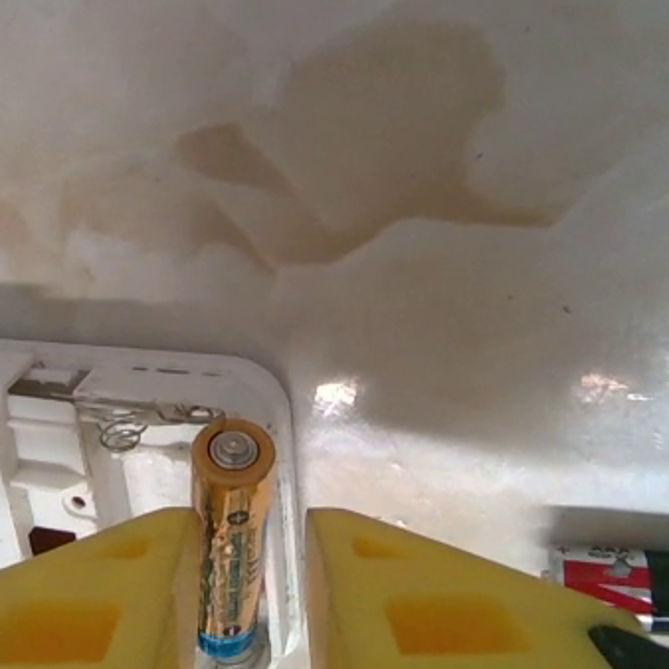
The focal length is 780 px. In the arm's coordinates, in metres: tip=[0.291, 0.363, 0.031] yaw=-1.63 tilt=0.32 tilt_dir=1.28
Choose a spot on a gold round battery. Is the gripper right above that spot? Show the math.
Gold round battery: pixel (232, 456)
Where the gripper would land: (260, 529)
Offset right in the image ~ -0.004 m
Offset up in the image ~ 0.010 m
Image right, in the arm's axes = (cos(yaw), sin(yaw)) = (cos(-1.63), sin(-1.63)) = (-0.059, -0.998)
Image up, in the arm's axes = (-sin(yaw), cos(yaw)) = (0.998, -0.059)
Move = offset right * image right + offset up * image up = -0.004 * (-0.059, -0.998) + 0.010 * (0.998, -0.059) = (0.010, 0.003) m
Goal = tip + move = (0.291, 0.363) + (0.010, 0.003) = (0.301, 0.366) m
Distance to move = sqrt(0.010**2 + 0.003**2) = 0.010 m
Lined up (within 0.02 m)? 0.010 < 0.02, so yes
